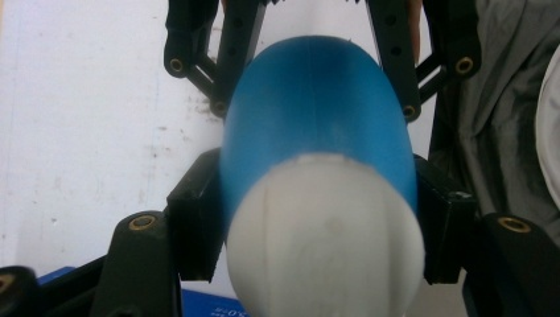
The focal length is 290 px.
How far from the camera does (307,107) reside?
0.073 metres

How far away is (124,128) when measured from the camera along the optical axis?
1.070 ft

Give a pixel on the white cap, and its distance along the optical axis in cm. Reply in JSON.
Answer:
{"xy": [326, 238], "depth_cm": 5.7}

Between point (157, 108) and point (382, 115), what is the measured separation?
0.986 feet

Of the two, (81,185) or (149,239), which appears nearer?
(149,239)

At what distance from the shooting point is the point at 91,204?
0.331 m

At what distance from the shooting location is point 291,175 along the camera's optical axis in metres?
0.062

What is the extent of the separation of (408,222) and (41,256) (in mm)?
428

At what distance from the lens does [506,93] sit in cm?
38.4

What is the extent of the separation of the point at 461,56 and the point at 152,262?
0.102 meters

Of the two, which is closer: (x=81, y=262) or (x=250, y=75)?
(x=250, y=75)

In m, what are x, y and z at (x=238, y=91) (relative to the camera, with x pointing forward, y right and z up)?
(0.086, -0.013, 0.020)

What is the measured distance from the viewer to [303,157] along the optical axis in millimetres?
66

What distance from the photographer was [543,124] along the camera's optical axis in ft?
1.107

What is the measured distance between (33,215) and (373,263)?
16.63 inches

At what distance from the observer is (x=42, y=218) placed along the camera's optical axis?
33.7 cm

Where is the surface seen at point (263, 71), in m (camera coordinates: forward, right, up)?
(0.082, -0.005, 0.025)

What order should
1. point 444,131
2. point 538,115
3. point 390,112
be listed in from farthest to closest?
point 444,131 → point 538,115 → point 390,112
